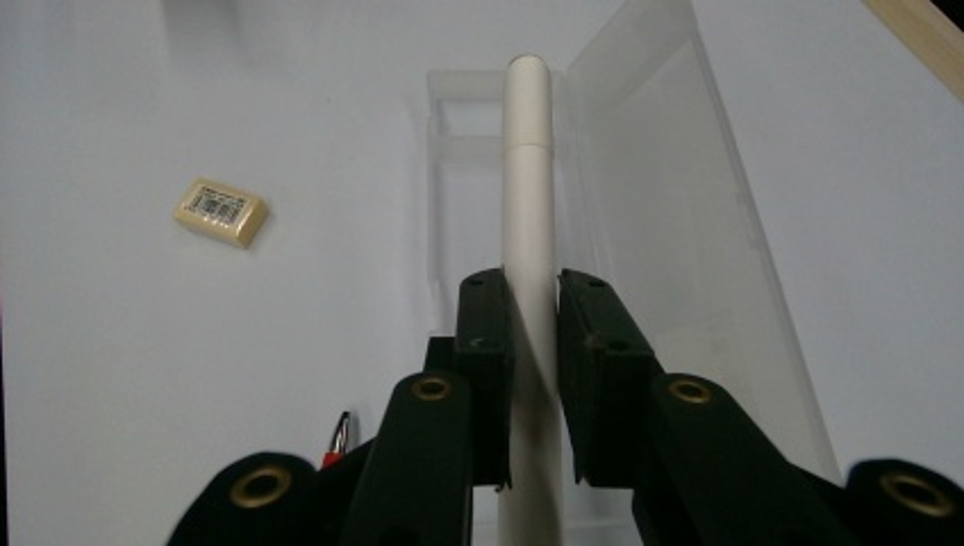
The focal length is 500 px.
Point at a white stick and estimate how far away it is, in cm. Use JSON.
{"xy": [530, 503], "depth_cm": 8.2}
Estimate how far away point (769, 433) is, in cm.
13.7
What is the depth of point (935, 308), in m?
0.234
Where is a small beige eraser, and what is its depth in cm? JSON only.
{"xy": [219, 210], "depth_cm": 22.1}
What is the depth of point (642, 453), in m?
0.065
